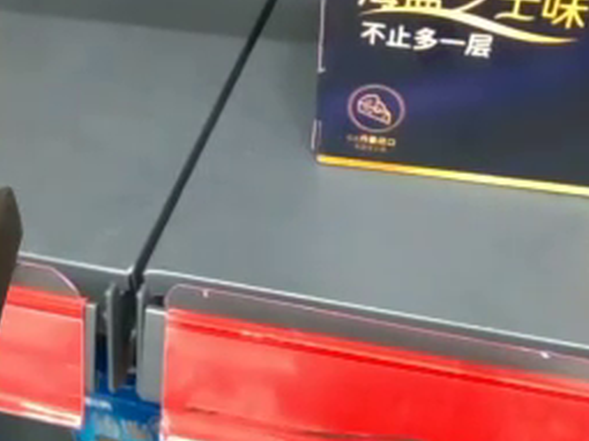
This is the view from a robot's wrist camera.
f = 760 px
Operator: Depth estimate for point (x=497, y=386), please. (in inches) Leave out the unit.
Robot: 7.6
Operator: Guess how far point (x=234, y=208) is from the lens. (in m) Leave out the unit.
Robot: 0.234
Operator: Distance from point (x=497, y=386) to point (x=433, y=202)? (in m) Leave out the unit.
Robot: 0.065
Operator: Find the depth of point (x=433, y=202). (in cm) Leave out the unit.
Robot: 23.7
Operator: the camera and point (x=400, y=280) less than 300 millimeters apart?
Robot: Yes.
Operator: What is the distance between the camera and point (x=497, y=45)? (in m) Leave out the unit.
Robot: 0.212
